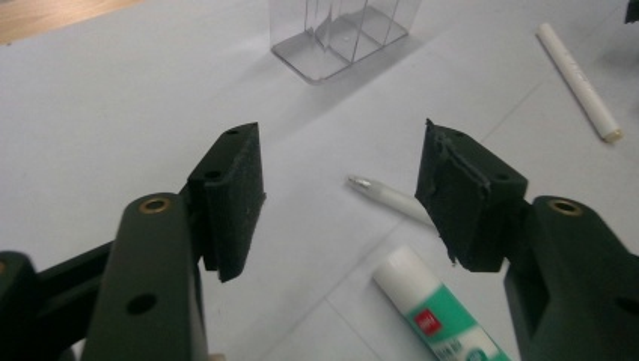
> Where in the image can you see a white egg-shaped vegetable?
not in view
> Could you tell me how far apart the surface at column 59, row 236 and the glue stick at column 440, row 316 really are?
19.6 cm
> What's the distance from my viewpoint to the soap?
not visible
